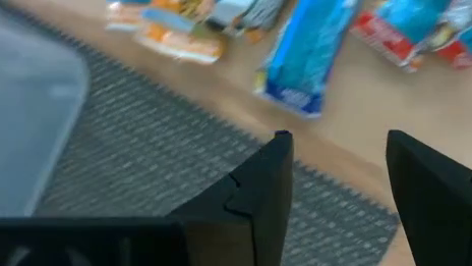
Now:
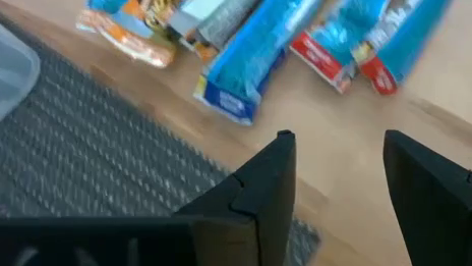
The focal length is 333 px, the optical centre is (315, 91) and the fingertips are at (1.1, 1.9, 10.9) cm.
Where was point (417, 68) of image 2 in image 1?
out of view
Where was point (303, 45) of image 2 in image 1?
[369, 27]
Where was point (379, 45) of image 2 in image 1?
[462, 26]
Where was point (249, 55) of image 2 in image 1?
[309, 46]
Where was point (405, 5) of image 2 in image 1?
out of view
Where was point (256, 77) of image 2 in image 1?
[321, 69]
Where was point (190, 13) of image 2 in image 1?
[233, 2]
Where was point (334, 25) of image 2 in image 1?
out of view
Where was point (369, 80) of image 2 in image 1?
[446, 58]
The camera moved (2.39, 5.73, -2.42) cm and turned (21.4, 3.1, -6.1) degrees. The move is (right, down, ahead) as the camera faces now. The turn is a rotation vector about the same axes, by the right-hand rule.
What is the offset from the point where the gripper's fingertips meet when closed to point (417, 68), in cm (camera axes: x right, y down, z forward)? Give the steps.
Match in image 1: out of view, so can't triangulate
Estimated depth ≈ 19.5 cm
Right of the camera = (x - centre x) × depth / focal length = (417 - 315) × 19.5 / 333 = 6.0 cm
Down from the camera = (y - centre y) × depth / focal length = (68 - 91) × 19.5 / 333 = -1.3 cm
From the fingertips = (right, down, depth) - fingertips = (6.0, -1.3, 19.5) - (1.1, 1.9, 10.9) = (4.9, -3.2, 8.6) cm
Between the fingers? no
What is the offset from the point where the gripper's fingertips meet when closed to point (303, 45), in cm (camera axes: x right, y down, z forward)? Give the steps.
Match in image 1: (369, 27)
Lens distortion: small
Without the rotation = (369, 27) rotated by (-21.4, -3.1, 6.1) degrees = (350, 158)
Parallax in y = 158 - 45 = 113 px
Pixels from centre = 158 - 91 = 67 px
Depth = (focal length × move down - pixels from centre × move ahead) / parallax = (333 × 5.73 - 67 × (-2.42)) / 113 = (1908.09 - (-162.14)) / 113 = 2070.23 / 113 = 18.3 cm
Right of the camera = (x - centre x) × depth / focal length = (303 - 315) × 18.3 / 333 = -0.7 cm
Down from the camera = (y - centre y) × depth / focal length = (45 - 91) × 18.3 / 333 = -2.5 cm
From the fingertips = (right, down, depth) - fingertips = (-0.7, -2.5, 18.3) - (1.1, 1.9, 10.9) = (-1.8, -4.4, 7.4) cm
Between the fingers? no
